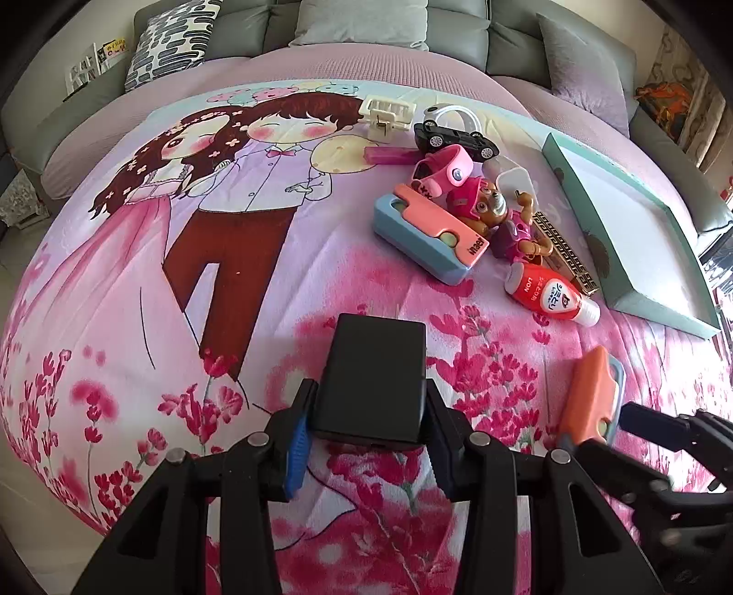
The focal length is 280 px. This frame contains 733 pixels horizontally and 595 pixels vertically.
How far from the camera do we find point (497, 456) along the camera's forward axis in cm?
6.7

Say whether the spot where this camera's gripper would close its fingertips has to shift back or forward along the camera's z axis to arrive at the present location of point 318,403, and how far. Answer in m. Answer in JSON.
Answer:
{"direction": "back", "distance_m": 0.034}

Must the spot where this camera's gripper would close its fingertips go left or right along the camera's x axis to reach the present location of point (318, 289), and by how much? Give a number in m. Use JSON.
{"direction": "left", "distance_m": 0.025}

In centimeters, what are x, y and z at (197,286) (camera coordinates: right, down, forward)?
(-9.8, -1.7, 14.3)

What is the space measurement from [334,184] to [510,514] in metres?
0.211

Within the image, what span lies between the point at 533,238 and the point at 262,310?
0.190 m

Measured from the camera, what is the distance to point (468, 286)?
0.522 ft

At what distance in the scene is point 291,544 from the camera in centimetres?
8.7

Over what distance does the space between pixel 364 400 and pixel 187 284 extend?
0.125m

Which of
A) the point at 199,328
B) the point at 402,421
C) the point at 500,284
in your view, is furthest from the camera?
the point at 500,284

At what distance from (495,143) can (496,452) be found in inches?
12.47

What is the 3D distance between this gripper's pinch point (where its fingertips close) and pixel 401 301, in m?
0.050

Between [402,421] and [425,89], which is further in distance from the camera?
[425,89]

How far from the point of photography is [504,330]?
0.147 metres

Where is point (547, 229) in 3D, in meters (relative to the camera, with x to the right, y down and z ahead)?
(0.141, -0.067, 0.178)

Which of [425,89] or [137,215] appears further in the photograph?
[425,89]

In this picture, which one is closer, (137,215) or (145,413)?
(145,413)

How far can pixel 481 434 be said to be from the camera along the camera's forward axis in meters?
0.078

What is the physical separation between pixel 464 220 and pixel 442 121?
0.610 feet

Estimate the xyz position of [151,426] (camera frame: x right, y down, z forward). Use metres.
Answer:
(-0.109, 0.057, 0.105)

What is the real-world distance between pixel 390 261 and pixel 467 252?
45mm

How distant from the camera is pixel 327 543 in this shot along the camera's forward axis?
8.9 centimetres

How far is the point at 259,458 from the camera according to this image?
0.226 ft

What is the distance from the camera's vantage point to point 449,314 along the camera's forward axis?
14.9 cm

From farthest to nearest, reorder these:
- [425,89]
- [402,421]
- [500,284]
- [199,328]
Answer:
[425,89]
[500,284]
[199,328]
[402,421]

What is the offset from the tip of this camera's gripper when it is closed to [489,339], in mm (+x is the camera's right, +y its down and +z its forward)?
(68, -21, 13)

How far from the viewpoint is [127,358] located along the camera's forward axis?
11.8 cm
